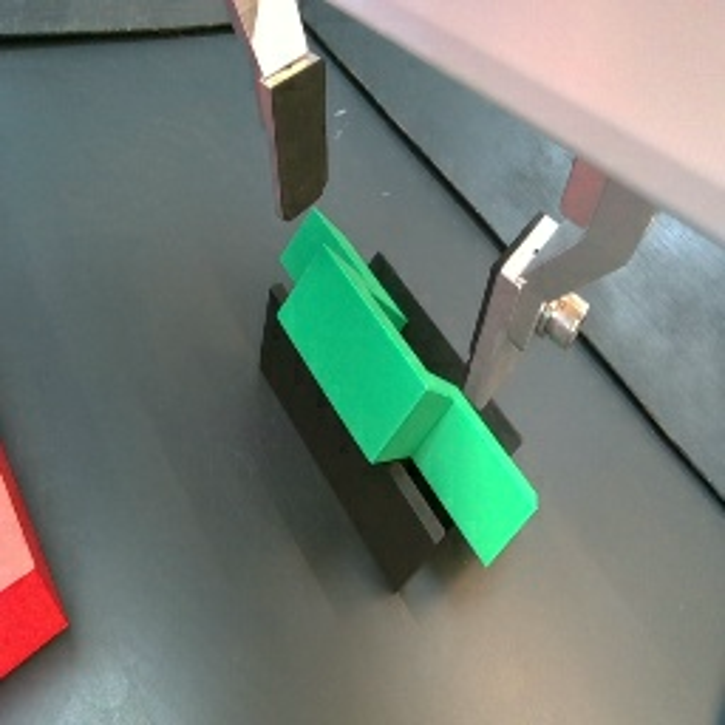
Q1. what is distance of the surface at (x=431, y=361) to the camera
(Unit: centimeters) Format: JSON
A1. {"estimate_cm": 25.7}

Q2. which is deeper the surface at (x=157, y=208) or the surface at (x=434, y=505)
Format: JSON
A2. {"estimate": "surface at (x=157, y=208)"}

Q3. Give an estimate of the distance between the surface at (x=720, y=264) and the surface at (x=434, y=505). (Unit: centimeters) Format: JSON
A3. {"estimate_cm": 26.7}

